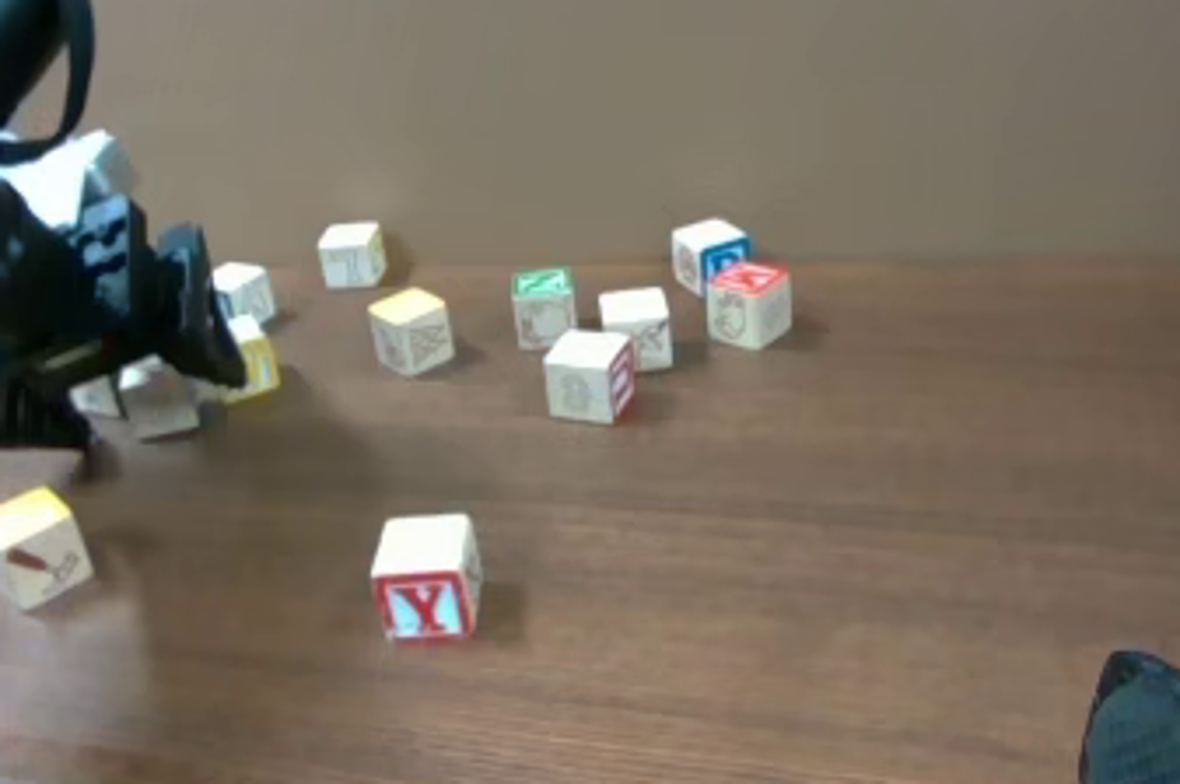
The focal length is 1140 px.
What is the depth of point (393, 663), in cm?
37.9
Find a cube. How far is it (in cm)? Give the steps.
Location: (428, 551)
Edges: (422, 519), (431, 638)
Apparent size = √((431 - 422)² + (638 - 519)²) = 119 px
Actual size ≈ 4.0 cm
Distance = focal length · actual size / apparent size = 1140 · 4.0 / 119 = 38.3 cm
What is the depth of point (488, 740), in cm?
34.2
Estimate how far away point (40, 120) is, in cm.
70.5
